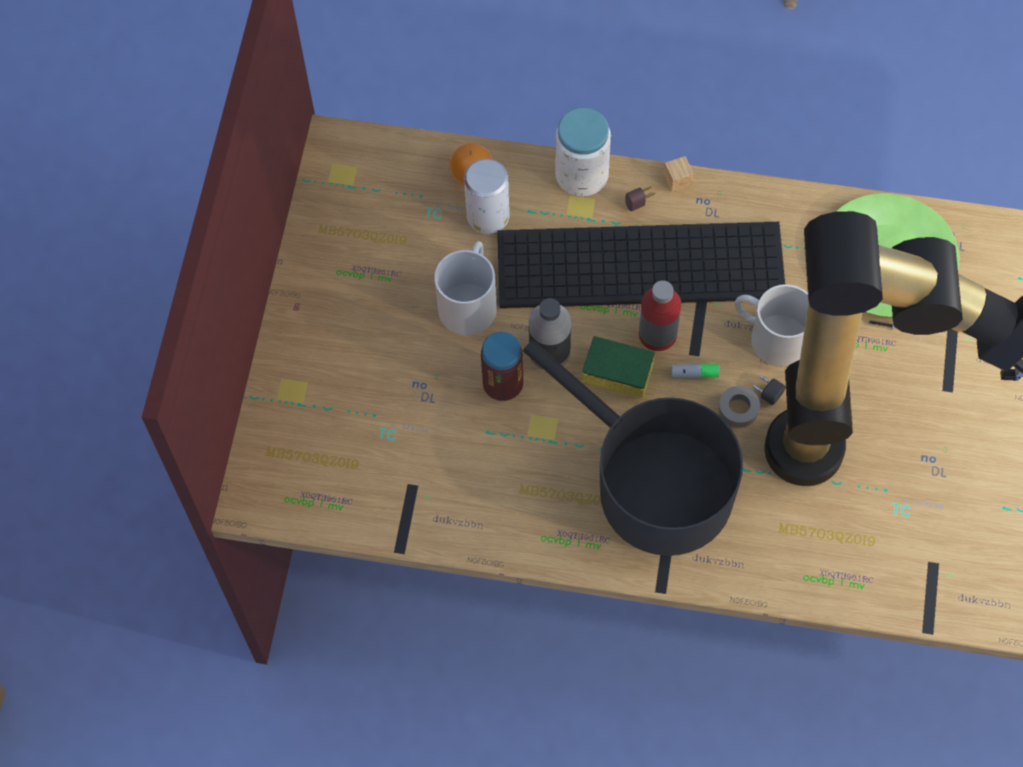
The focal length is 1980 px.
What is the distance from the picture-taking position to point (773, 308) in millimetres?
2956

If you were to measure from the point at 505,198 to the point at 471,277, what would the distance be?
0.128 meters

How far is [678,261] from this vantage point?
3009mm

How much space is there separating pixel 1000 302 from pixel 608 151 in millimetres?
716

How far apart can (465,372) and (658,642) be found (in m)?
0.749

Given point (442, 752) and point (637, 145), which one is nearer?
point (442, 752)

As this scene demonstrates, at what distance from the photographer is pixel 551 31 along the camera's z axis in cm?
397.5

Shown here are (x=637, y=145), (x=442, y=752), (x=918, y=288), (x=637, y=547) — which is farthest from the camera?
(x=637, y=145)

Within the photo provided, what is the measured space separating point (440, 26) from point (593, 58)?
31.8 centimetres

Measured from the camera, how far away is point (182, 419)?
2.592 metres

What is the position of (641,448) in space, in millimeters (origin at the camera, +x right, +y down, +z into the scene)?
(190, 95, 2893)

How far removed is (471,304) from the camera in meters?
2.889

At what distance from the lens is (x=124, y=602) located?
137.30 inches

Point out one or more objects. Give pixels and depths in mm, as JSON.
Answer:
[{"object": "mug", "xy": [777, 323], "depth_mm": 2974}, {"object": "bottle", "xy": [551, 330], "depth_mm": 2849}]

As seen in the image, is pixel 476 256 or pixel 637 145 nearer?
pixel 476 256

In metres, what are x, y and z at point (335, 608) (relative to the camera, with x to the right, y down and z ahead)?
(-0.310, 0.397, 3.476)

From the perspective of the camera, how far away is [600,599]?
3475mm

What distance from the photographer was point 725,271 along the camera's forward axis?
2.997 metres
